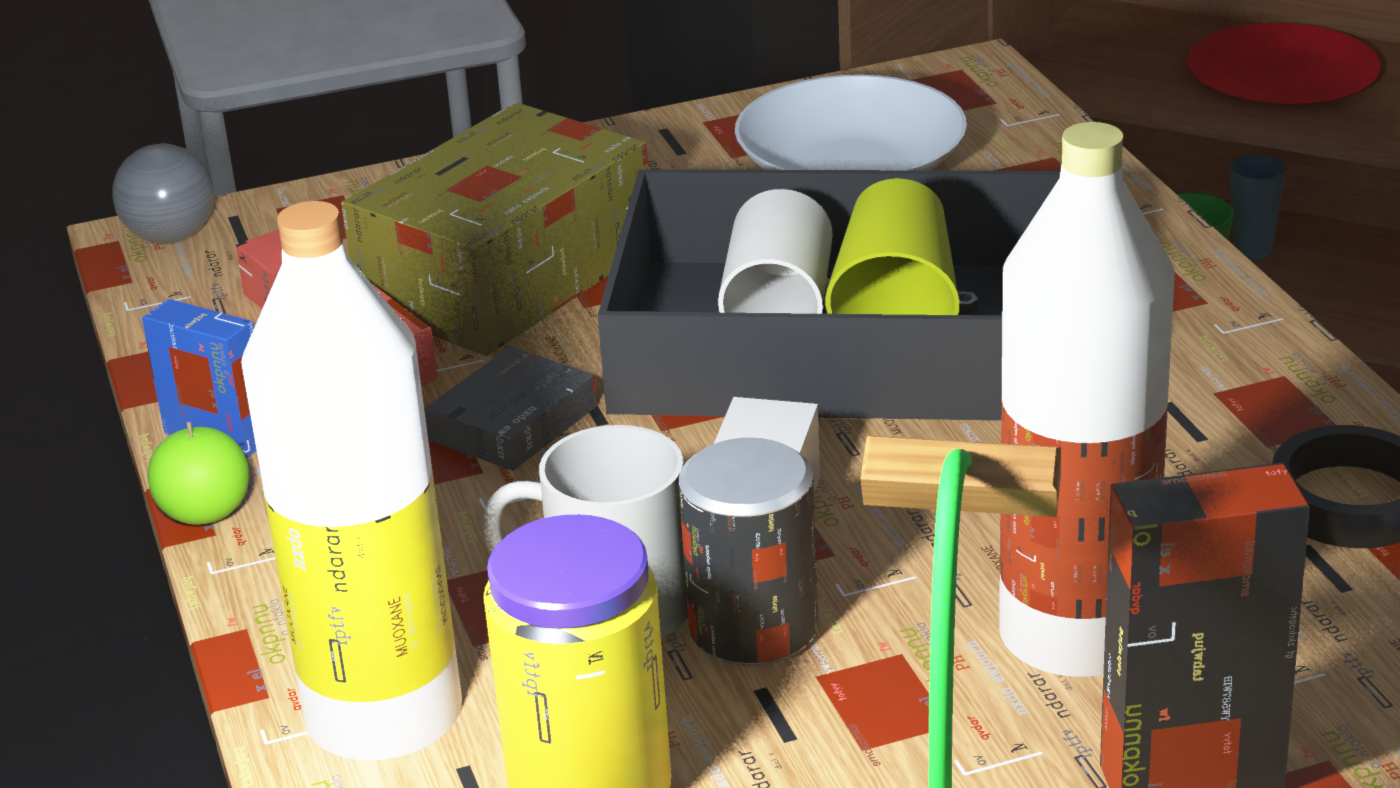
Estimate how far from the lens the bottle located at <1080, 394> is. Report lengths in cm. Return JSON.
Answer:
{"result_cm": 133}
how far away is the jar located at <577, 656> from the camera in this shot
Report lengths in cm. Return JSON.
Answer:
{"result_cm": 126}
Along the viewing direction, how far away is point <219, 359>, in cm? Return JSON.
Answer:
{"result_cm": 162}
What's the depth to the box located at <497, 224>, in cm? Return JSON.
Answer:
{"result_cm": 173}
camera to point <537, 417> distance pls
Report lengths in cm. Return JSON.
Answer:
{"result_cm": 163}
